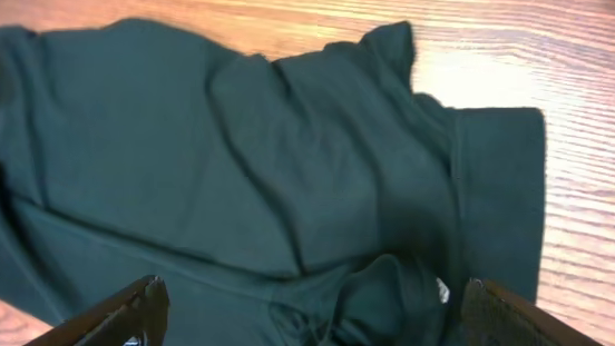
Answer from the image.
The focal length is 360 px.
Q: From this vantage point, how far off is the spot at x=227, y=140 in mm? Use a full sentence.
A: The spot at x=227, y=140 is at a depth of 336 millimetres.
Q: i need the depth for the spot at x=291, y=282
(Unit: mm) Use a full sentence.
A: From the lens, the spot at x=291, y=282 is about 306 millimetres away.
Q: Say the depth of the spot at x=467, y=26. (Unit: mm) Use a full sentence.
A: The camera sees the spot at x=467, y=26 at a depth of 278 millimetres.
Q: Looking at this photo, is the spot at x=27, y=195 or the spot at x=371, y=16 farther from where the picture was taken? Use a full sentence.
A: Of the spot at x=27, y=195 and the spot at x=371, y=16, the one sitting further away is the spot at x=27, y=195.
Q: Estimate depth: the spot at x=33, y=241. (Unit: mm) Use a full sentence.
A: The spot at x=33, y=241 is at a depth of 398 millimetres.
